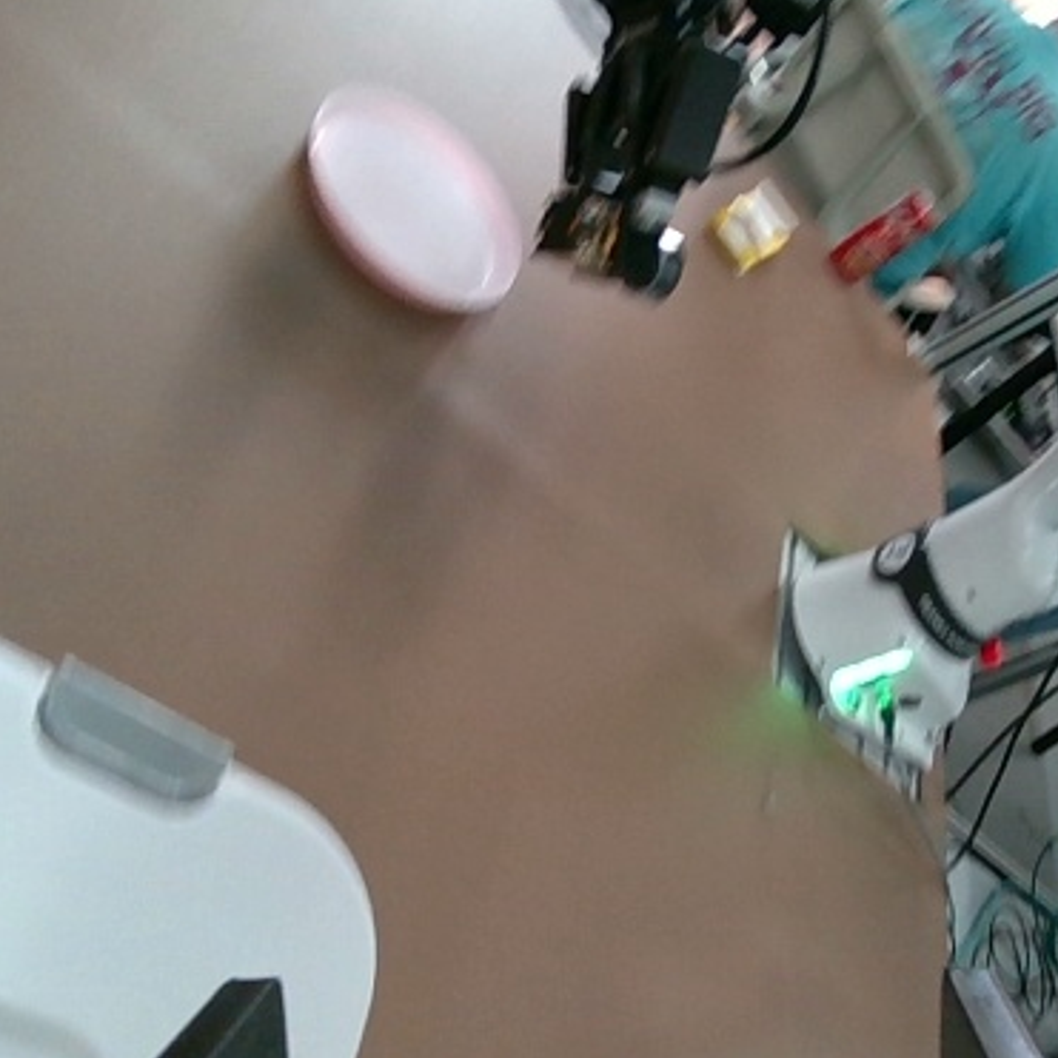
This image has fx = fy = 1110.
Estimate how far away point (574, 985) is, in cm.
67.2
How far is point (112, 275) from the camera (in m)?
0.632
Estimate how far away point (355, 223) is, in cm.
80.6
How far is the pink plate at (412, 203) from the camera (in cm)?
81.3
